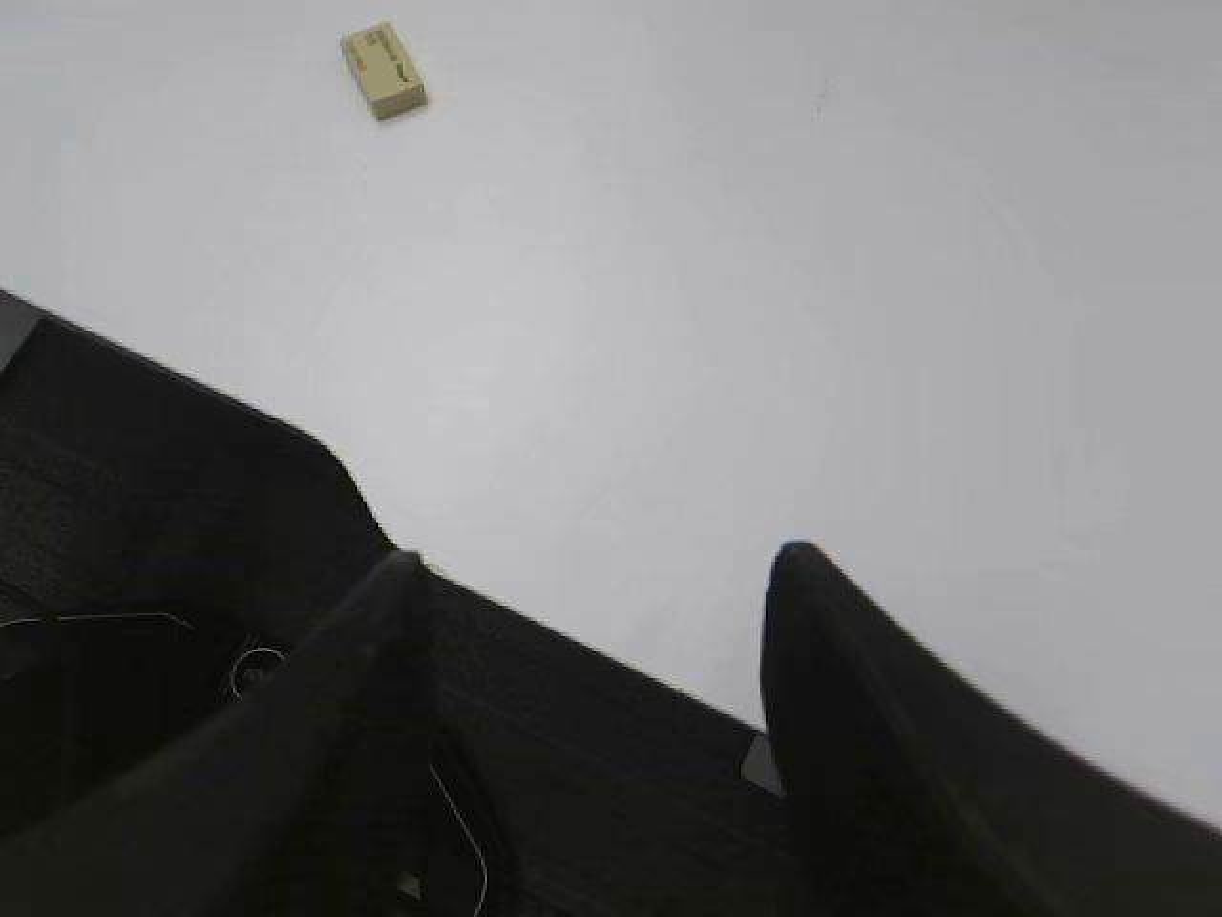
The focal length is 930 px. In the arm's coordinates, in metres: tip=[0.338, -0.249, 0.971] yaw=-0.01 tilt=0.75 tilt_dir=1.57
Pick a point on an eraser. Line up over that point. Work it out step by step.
Eraser: pixel (388, 77)
Spot straight below the gripper: (598, 721)
Error right in the picture ≈ -0.078 m
Error up in the picture ≈ 0.221 m
Picture right, in the arm's axes = (cos(yaw), sin(yaw)) = (cos(-0.01), sin(-0.01)) = (1.000, -0.010)
Picture up, in the arm's axes = (-sin(yaw), cos(yaw)) = (0.010, 1.000)
Move = error right * picture right + error up * picture up = -0.078 * (1.000, -0.010) + 0.221 * (0.010, 1.000) = (-0.076, 0.222) m
New position = tip + move = (0.338, -0.249) + (-0.076, 0.222) = (0.262, -0.027) m
Distance to move = sqrt((-0.076)^2 + 0.222^2) = 0.235 m
Lined up to begin with (within 0.02 m)? 0.235 >= 0.02, so no
